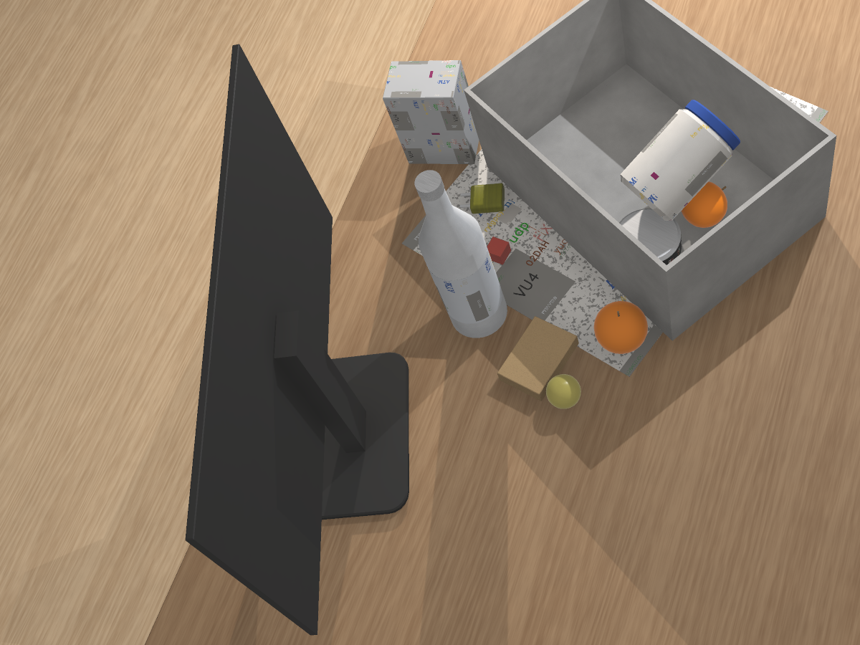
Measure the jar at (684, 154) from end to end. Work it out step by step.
Physical size ~ 13.1 cm
Opposite edges: (643, 200), (718, 118)
Apparent size = sqrt((718 - 643)**2 + (200 - 118)**2) = 111 px
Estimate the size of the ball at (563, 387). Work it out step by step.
Physical size ~ 4.2 cm
Opposite edges: (563, 374), (563, 408)
Apparent size = 408 - 374 = 34 px
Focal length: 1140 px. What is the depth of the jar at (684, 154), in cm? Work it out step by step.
Distance = focal length * physical size / apparent size = 1140 * 13.1 / 111 = 134.5 cm
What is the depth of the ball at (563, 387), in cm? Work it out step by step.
Distance = focal length * physical size / apparent size = 1140 * 4.2 / 34 = 140.8 cm
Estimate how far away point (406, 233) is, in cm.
159.7
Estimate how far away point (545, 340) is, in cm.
144.3
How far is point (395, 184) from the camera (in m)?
1.642
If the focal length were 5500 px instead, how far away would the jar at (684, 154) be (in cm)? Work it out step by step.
Distance = focal length * physical size / apparent size = 5500 * 13.1 / 111 = 649.1 cm
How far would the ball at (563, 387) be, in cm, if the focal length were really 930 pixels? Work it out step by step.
Distance = focal length * physical size / apparent size = 930 * 4.2 / 34 = 114.9 cm
